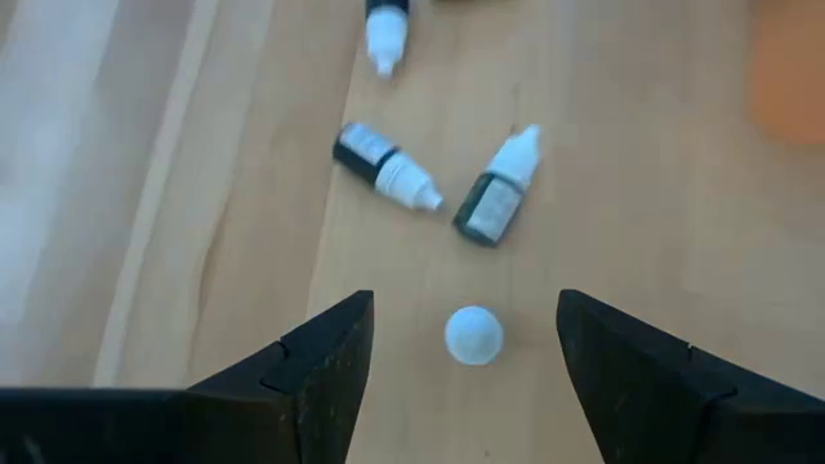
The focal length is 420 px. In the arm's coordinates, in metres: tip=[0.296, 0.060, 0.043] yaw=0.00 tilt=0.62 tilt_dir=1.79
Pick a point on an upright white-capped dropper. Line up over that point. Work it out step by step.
Upright white-capped dropper: at (476, 335)
Spot straight below the gripper: (458, 313)
Gap right in the image ~ 0.005 m
Gap up in the image ~ -0.006 m
Image right, in the arm's axes = (cos(yaw), sin(yaw)) = (cos(0.00), sin(0.00)) = (1.000, 0.000)
Image up, in the arm's axes = (-sin(yaw), cos(yaw)) = (0.000, 1.000)
Move = gap right * image right + gap up * image up = 0.005 * (1.000, 0.000) + (-0.006) * (0.000, 1.000) = (0.005, -0.006) m
Target = tip + move = (0.296, 0.060) + (0.005, -0.006) = (0.301, 0.054) m
Distance to move = sqrt(0.005**2 + (-0.006)**2) = 0.008 m
Already lined up (within 0.02 m)? 0.008 < 0.02, so yes
